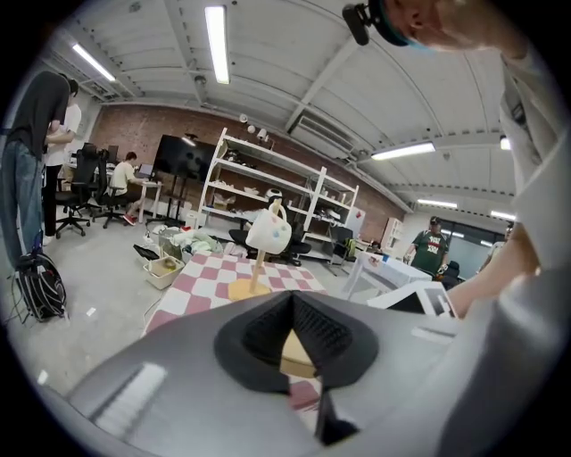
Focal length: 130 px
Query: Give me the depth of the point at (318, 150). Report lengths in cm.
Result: roughly 286.2 centimetres
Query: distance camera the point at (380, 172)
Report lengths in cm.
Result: roughly 328.8 centimetres
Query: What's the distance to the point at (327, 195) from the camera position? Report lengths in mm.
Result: roughly 3216 millimetres
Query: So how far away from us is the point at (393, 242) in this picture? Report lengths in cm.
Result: roughly 462.2 centimetres
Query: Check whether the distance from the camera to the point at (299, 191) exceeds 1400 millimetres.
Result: yes
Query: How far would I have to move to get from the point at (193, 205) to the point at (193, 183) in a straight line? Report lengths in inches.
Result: roughly 18.2 inches
